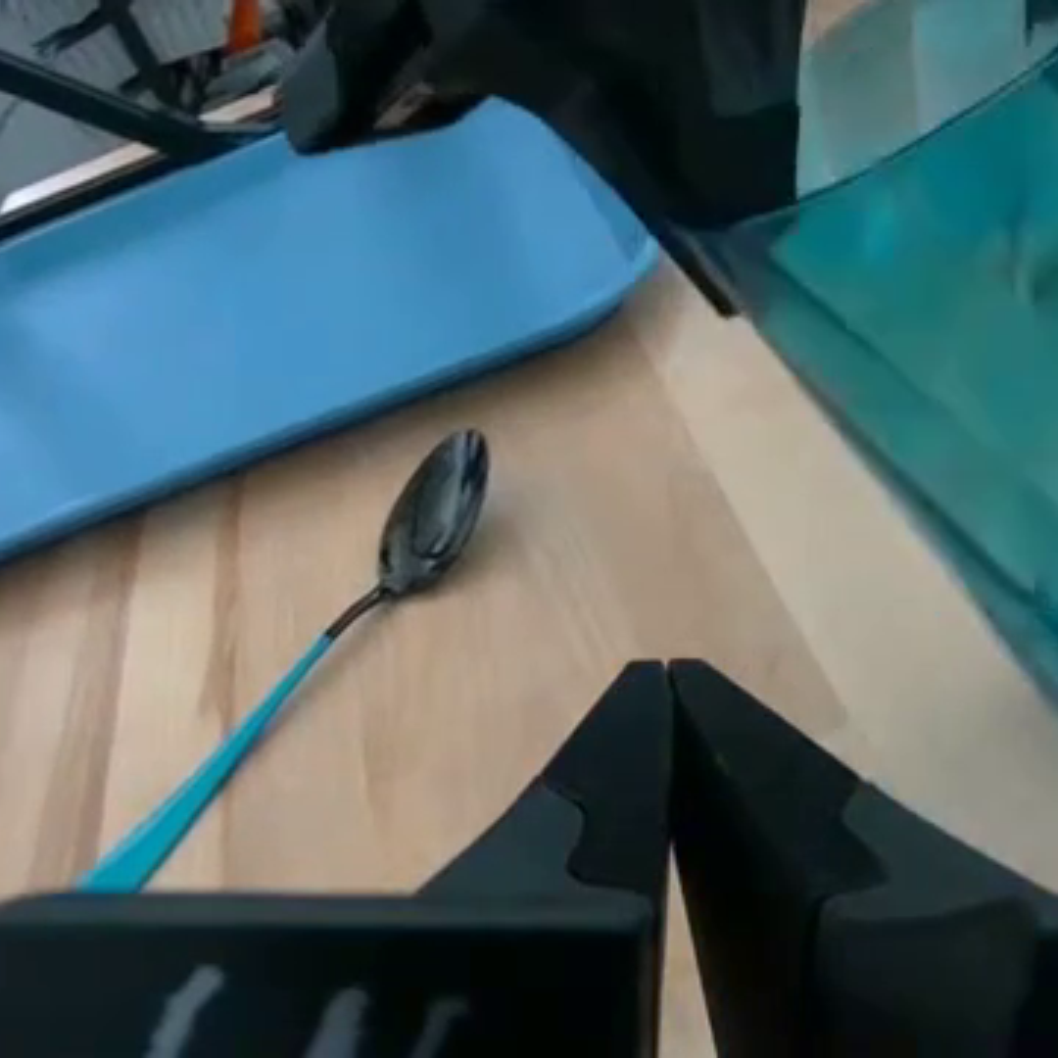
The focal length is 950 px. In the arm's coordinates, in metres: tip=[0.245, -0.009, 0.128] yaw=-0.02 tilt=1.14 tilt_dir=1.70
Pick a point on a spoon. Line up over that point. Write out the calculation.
Spoon: at (442, 498)
Where the gripper would land: (808, 1044)
Offset right in the picture ≈ -0.095 m
Offset up in the picture ≈ 0.174 m
Picture right, in the arm's axes = (cos(yaw), sin(yaw)) = (cos(-0.02), sin(-0.02)) = (1.000, -0.020)
Picture up, in the arm's axes = (-sin(yaw), cos(yaw)) = (0.020, 1.000)
Move = offset right * picture right + offset up * picture up = -0.095 * (1.000, -0.020) + 0.174 * (0.020, 1.000) = (-0.092, 0.176) m
Goal = tip + move = (0.245, -0.009) + (-0.092, 0.176) = (0.153, 0.167) m
Distance to move = sqrt((-0.092)^2 + 0.176^2) = 0.199 m
Lined up before moving (within 0.02 m)? 0.199 >= 0.02, so no
